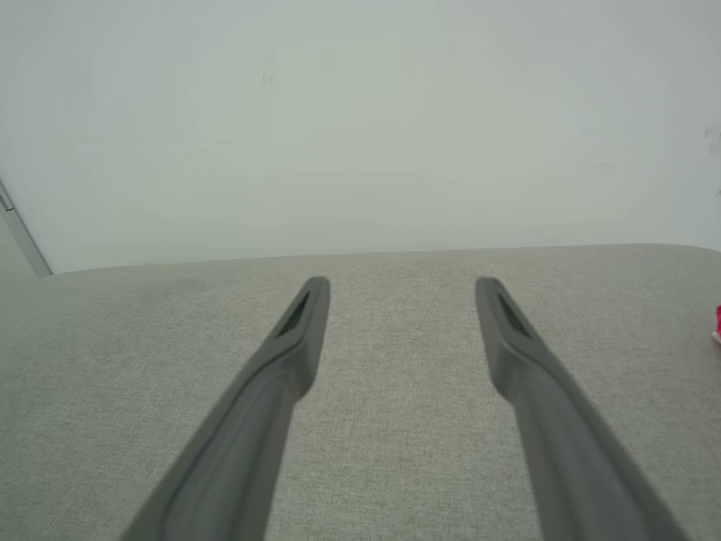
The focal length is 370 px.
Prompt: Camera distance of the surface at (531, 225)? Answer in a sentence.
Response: It's about 0.634 meters away.

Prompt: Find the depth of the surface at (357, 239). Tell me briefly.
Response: Roughly 0.719 meters.

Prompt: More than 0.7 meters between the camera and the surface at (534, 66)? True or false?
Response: False

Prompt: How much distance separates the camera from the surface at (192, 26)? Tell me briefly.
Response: Maybe 0.618 meters.

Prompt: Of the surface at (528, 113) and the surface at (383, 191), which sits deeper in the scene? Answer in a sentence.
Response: I think the surface at (383, 191).

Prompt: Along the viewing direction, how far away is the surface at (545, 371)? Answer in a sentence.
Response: The depth is 0.073 meters.

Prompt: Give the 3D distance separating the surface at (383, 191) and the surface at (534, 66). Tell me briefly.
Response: Best guess: 0.309 meters.

